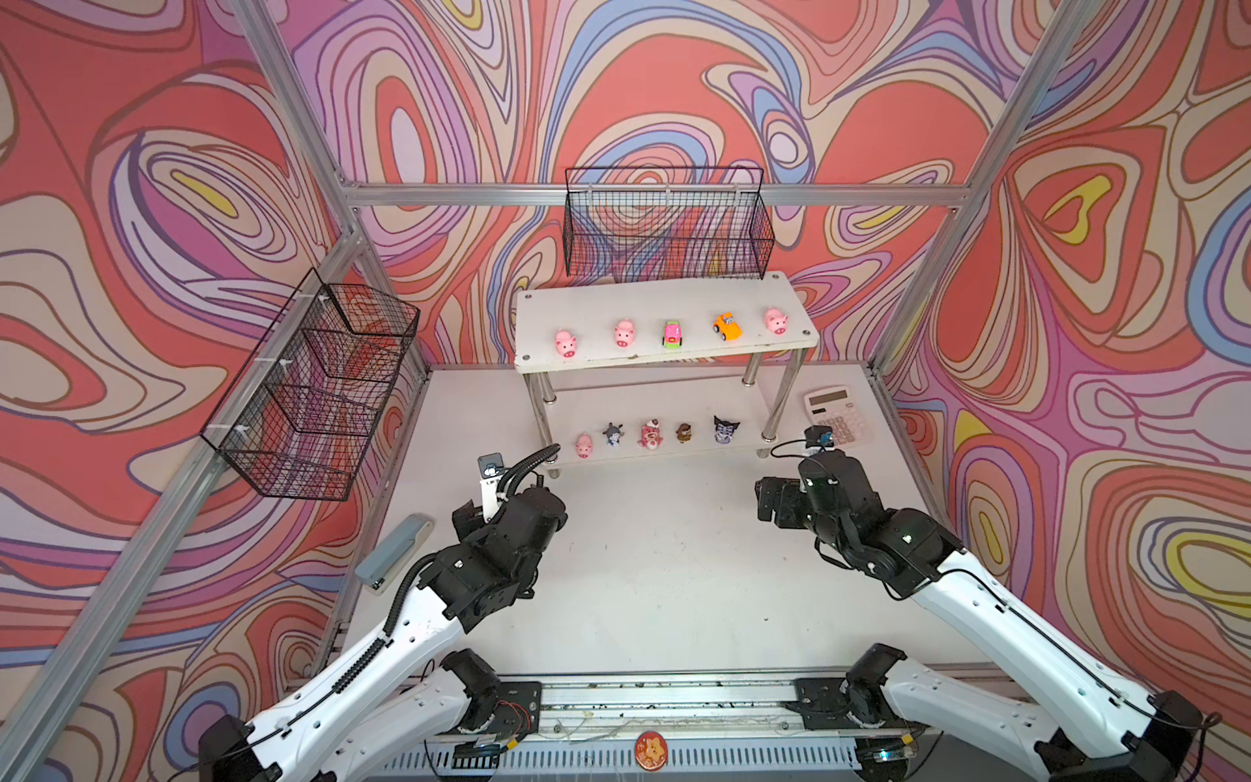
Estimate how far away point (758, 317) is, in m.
0.815
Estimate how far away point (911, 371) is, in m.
1.144
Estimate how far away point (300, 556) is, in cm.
81.6
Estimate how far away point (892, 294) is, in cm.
111.7
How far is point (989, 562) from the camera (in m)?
0.901
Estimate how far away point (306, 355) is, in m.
0.785
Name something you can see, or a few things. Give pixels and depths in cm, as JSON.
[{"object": "dark purple figure toy", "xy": [724, 429], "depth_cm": 96.2}, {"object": "orange toy car", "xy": [730, 331], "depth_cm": 77.5}, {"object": "pink green toy car", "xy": [672, 339], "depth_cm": 74.9}]
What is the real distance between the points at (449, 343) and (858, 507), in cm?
102.5
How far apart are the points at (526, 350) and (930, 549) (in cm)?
60.0
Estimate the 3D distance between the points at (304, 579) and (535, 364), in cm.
53.5
